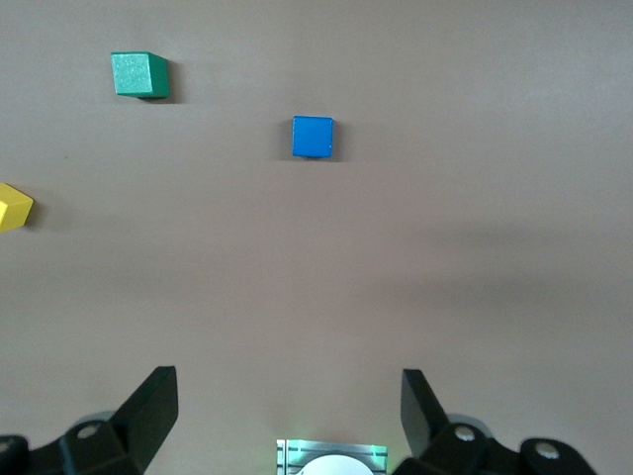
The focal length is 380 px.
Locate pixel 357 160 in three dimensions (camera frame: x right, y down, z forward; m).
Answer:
(0.054, -0.109, 0.535)

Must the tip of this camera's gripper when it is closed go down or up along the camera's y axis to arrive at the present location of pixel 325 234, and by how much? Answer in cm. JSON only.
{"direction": "up", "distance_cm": 6.7}

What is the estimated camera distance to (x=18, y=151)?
0.55 meters

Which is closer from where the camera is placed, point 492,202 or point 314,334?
point 492,202

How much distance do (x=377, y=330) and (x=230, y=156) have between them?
344mm

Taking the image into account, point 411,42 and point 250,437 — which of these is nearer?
point 411,42

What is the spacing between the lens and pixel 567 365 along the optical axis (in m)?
0.61

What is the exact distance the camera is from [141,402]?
0.12m

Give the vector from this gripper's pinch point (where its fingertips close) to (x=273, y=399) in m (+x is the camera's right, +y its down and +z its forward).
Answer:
(-0.066, 0.211, 0.482)

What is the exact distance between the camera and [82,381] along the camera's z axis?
0.65 m

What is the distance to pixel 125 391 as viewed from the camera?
2.145 feet

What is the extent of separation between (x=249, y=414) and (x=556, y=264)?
1.798ft

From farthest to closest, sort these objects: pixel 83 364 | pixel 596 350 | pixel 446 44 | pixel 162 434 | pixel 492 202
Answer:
pixel 83 364 > pixel 596 350 > pixel 492 202 > pixel 446 44 > pixel 162 434

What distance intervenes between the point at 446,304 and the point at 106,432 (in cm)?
54.5

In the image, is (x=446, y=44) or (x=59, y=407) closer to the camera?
(x=446, y=44)

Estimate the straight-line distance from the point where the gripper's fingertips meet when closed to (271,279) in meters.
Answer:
0.43

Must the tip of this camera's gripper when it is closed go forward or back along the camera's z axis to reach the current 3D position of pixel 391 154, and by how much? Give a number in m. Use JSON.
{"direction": "forward", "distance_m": 0.367}

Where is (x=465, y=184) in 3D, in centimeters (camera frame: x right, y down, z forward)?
(20.6, -7.7, 53.8)

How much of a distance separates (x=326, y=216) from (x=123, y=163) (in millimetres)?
303

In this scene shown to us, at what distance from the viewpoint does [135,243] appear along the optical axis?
580 millimetres

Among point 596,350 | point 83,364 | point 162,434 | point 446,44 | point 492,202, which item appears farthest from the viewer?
point 83,364

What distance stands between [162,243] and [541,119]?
56.6 cm

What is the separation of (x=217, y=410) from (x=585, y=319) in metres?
0.61

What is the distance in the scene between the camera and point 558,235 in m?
0.55

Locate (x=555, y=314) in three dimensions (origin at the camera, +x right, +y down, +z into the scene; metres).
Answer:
(0.364, 0.116, 0.584)

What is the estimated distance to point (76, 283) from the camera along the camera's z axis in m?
0.60

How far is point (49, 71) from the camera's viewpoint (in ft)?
1.70
